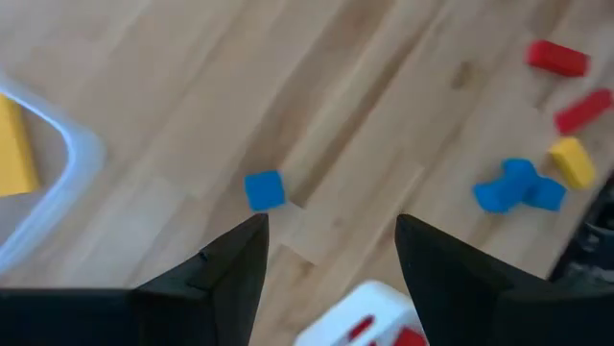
Question: In a pixel editor, which arrow, right or left, would you hold to drag a marker placed on the yellow block @ column 14, row 158 over to the blue cube @ column 264, row 188?
Answer: Right.

Question: Which way, left or right in the camera view, would the blue cube @ column 264, row 188 need to slide to close the horizontal gap with the yellow block @ column 14, row 158?
Answer: Left.

